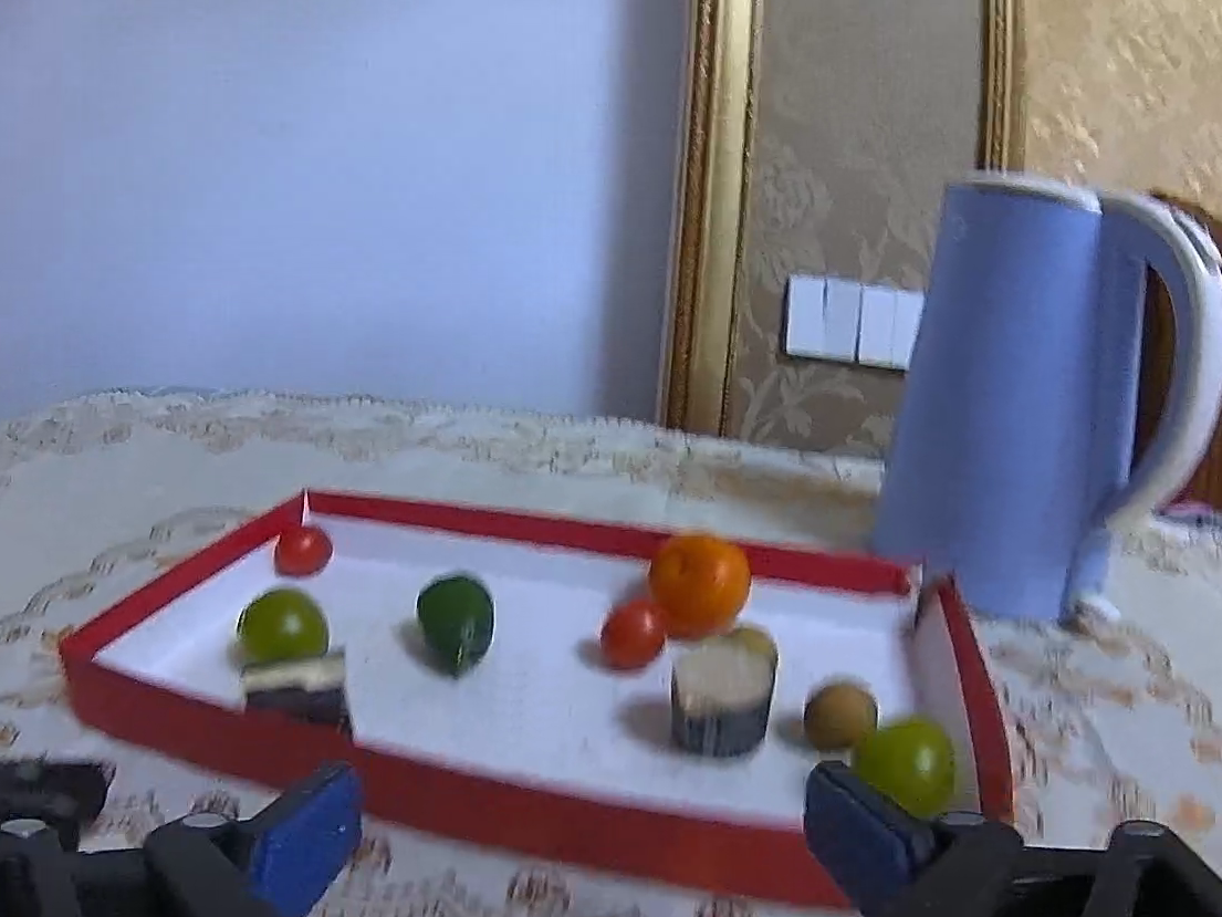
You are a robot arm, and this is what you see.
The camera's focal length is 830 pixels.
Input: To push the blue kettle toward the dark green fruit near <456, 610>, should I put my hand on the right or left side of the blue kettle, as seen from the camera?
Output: right
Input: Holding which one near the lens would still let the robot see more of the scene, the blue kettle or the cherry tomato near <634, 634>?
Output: the cherry tomato
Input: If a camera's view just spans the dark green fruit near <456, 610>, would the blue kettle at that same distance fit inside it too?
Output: no
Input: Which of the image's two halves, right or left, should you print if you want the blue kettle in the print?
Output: right
